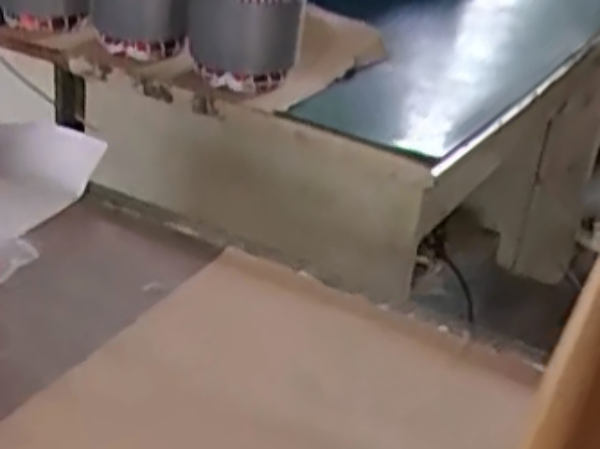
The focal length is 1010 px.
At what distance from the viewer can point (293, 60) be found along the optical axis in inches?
56.95

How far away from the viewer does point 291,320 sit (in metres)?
0.853

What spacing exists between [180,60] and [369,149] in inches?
12.72

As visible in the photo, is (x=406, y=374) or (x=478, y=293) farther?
(x=478, y=293)

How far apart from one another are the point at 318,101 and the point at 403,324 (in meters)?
0.692

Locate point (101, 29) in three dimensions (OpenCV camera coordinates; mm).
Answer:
(-303, -298, 1515)

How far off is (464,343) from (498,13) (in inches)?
60.84

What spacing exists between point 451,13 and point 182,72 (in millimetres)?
894

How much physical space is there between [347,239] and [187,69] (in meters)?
0.342

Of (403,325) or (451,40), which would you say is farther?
(451,40)

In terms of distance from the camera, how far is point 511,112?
155.5cm

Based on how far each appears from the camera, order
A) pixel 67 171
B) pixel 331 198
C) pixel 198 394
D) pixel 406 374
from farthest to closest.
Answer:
pixel 331 198 → pixel 67 171 → pixel 406 374 → pixel 198 394

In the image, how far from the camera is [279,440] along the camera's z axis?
71.1cm

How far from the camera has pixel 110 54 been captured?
150.0 centimetres

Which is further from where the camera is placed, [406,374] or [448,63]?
[448,63]

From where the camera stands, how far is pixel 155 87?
1479mm

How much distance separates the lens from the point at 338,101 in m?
1.514

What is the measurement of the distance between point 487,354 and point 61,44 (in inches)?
39.92

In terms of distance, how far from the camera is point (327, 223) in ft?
4.691

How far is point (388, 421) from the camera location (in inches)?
29.74

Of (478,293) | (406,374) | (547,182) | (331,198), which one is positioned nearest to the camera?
(406,374)

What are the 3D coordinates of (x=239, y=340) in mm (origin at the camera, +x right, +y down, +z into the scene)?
(-48, 92, 806)

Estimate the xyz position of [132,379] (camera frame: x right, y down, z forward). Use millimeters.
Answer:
(-120, 111, 722)
